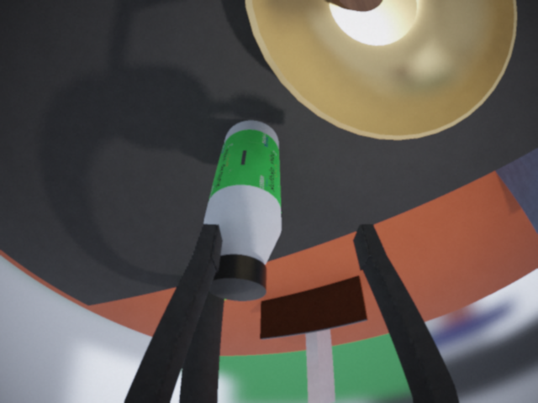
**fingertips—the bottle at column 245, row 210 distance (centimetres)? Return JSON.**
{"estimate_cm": 2.7}

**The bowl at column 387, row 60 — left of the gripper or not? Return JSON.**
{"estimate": false}

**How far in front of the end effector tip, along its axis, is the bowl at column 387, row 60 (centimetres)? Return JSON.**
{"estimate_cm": 10.2}

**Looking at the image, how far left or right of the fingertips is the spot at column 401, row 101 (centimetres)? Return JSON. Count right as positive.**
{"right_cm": 8.1}

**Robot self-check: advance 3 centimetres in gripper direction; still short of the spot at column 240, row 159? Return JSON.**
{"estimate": true}

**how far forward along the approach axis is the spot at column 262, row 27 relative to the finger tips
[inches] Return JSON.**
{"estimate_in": 2.3}

